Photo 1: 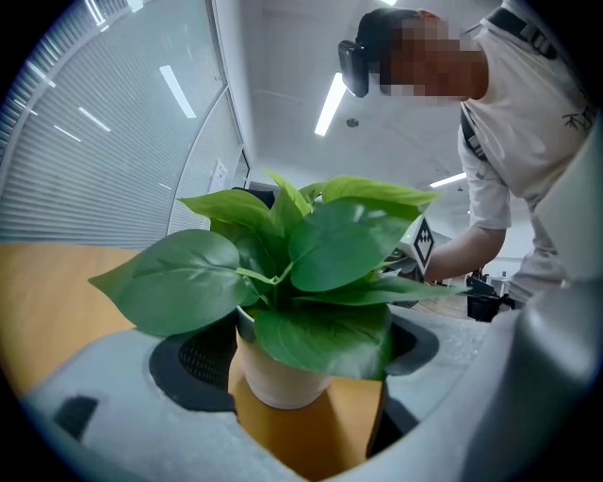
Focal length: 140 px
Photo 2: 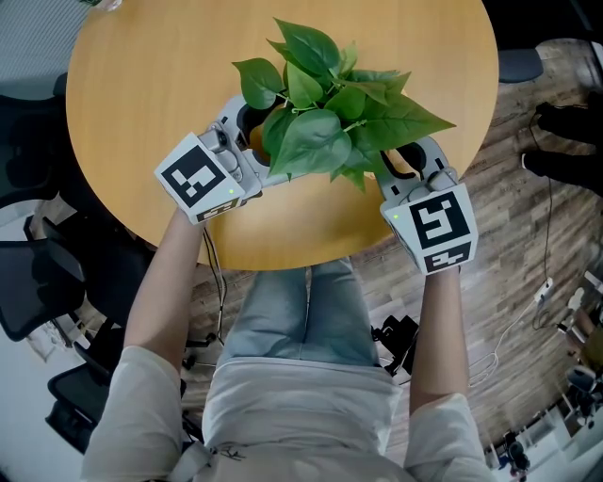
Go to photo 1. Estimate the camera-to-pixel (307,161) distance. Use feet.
about 11.0 feet
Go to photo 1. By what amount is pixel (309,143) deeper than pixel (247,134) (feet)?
about 2.6 feet
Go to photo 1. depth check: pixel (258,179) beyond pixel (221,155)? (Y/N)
Y
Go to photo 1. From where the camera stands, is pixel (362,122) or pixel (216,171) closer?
pixel (216,171)
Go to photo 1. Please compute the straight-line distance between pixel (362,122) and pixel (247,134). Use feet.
about 6.7 feet
